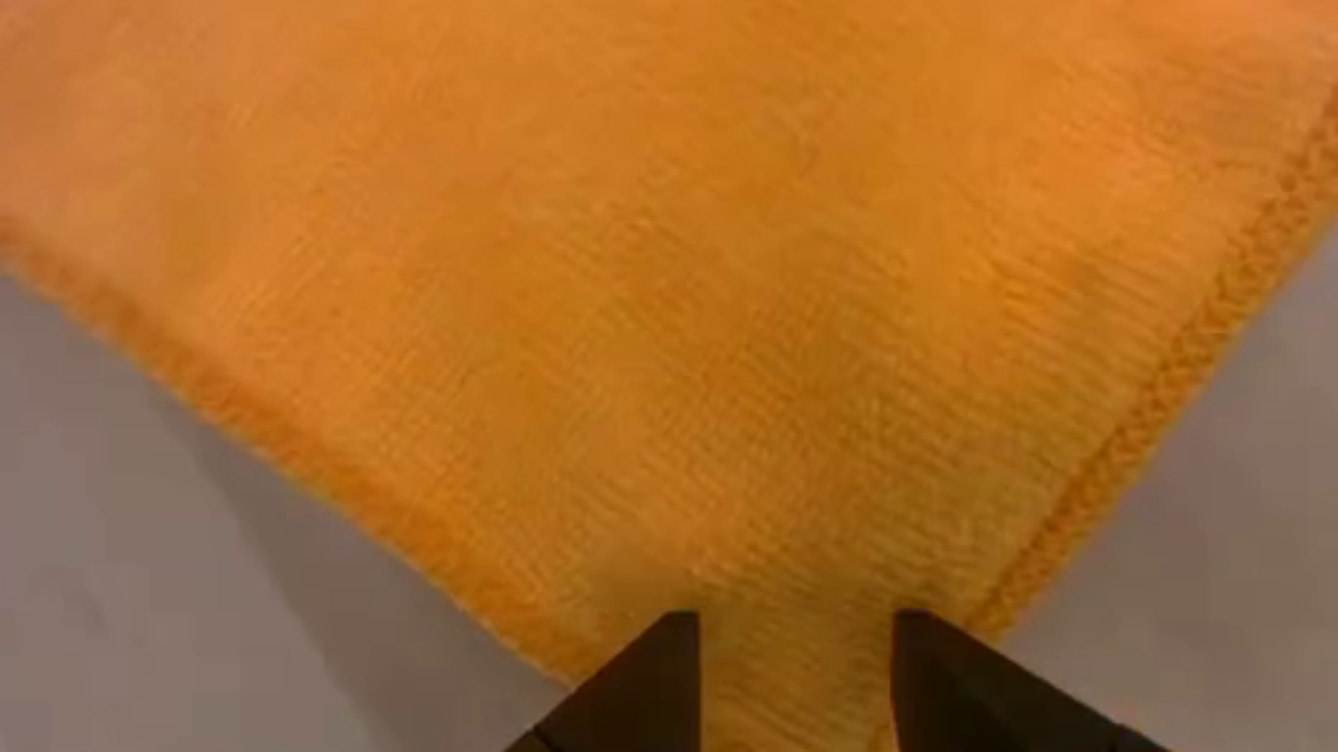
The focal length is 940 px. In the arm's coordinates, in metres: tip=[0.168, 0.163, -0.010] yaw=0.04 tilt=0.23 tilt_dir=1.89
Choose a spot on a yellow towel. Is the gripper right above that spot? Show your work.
Yellow towel: pixel (713, 279)
Going straight down, the gripper lands at: (814, 632)
Offset right in the picture ≈ -0.012 m
Offset up in the picture ≈ 0.043 m
Picture right, in the arm's axes = (cos(yaw), sin(yaw)) = (cos(0.04), sin(0.04)) = (0.999, 0.040)
Picture up, in the arm's axes = (-sin(yaw), cos(yaw)) = (-0.040, 0.999)
Move = offset right × picture right + offset up × picture up = -0.012 × (0.999, 0.040) + 0.043 × (-0.040, 0.999) = (-0.014, 0.042) m
Target = tip + move = (0.168, 0.163) + (-0.014, 0.042) = (0.154, 0.205) m
Distance to move = √((-0.014)² + 0.042²) = 0.044 m
Lined up (within 0.02 m)? 0.044 ≥ 0.02, so no
